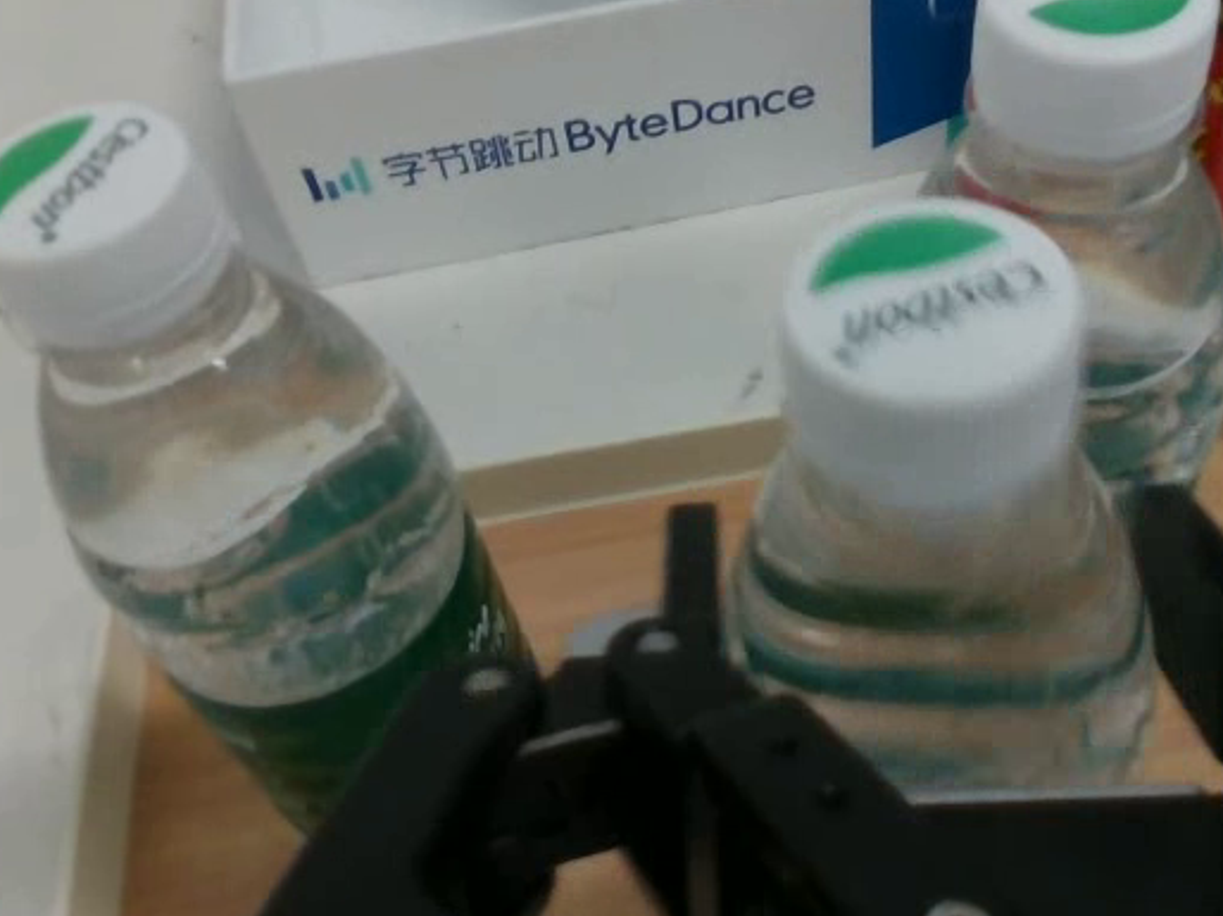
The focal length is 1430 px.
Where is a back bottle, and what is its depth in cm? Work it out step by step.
Location: (215, 479)
Edges: (76, 553), (355, 327)
Size in the image = sqrt((355 - 76)^2 + (553 - 327)^2) = 359 px
Real size: about 5.1 cm
Distance = focal length * real size / size in the image = 1430 * 5.1 / 359 = 20.3 cm
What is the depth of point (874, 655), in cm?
17.0
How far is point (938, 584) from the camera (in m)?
0.163
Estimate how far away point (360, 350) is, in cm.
21.9
